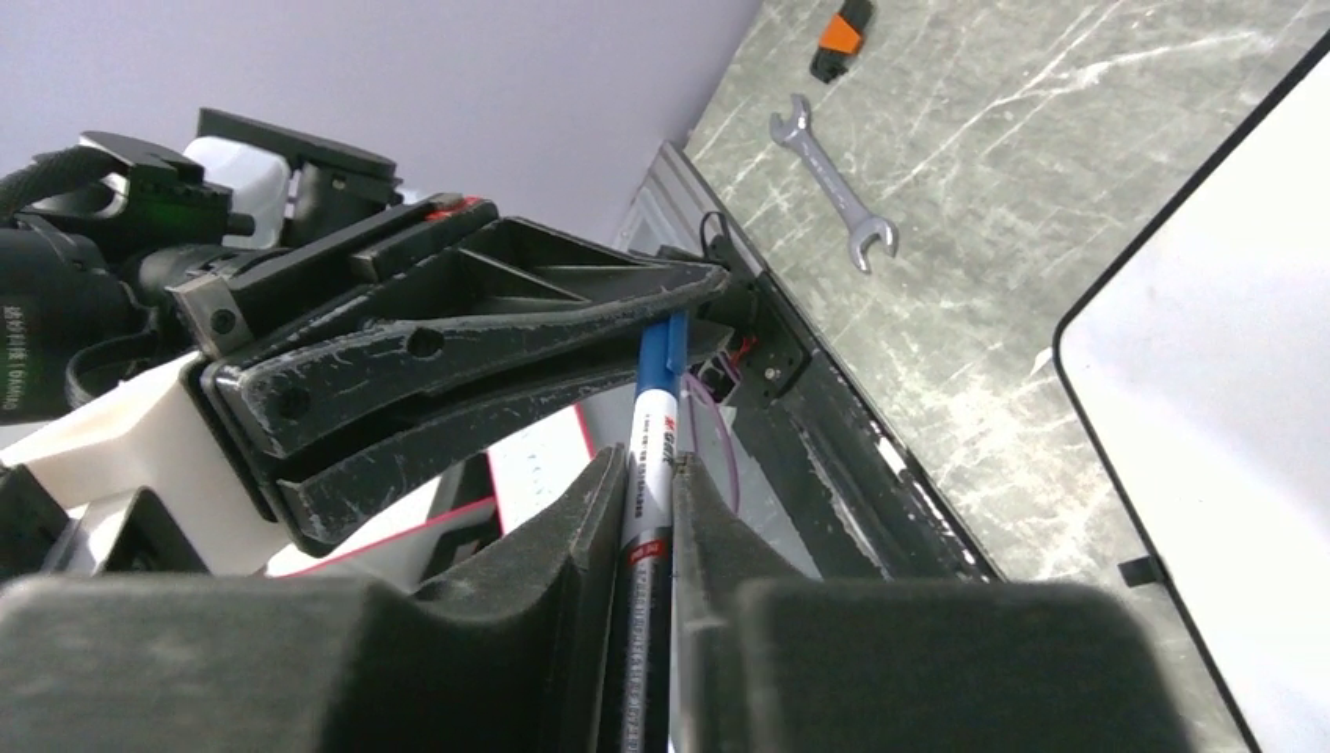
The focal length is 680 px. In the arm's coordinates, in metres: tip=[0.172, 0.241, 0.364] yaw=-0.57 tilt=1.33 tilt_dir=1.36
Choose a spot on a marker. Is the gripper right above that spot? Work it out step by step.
Marker: at (634, 712)
Spot straight below the gripper: (1197, 512)
Error right in the image ~ 0.041 m, ignoring height (the point only appears left of the landing spot because of the viewpoint)
Error up in the image ~ -0.042 m
Image right, in the arm's axes = (cos(yaw), sin(yaw)) = (cos(-0.57), sin(-0.57)) = (0.842, -0.540)
Image up, in the arm's axes = (-sin(yaw), cos(yaw)) = (0.540, 0.842)
Move = error right * image right + error up * image up = 0.041 * (0.842, -0.540) + (-0.042) * (0.540, 0.842) = (0.012, -0.058) m
Goal = tip + move = (0.172, 0.241) + (0.012, -0.058) = (0.184, 0.183) m
Length of the move = sqrt(0.012**2 + (-0.058)**2) = 0.059 m
Lined up (within 0.02 m)? 0.059 >= 0.02, so no
